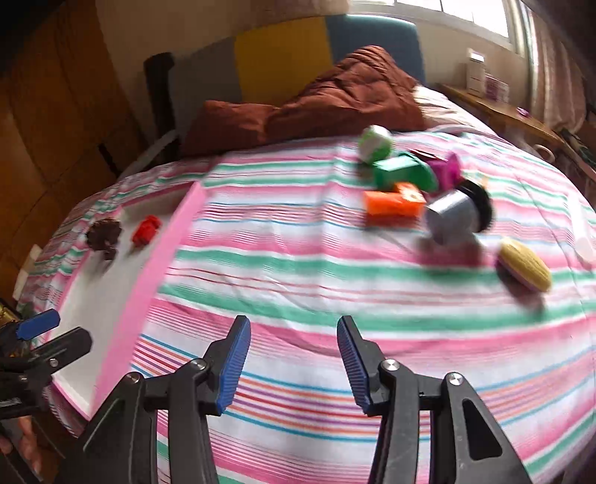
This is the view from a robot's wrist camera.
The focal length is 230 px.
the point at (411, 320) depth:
146 mm
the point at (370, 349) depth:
87 mm
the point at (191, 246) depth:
236 mm
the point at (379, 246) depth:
196 mm
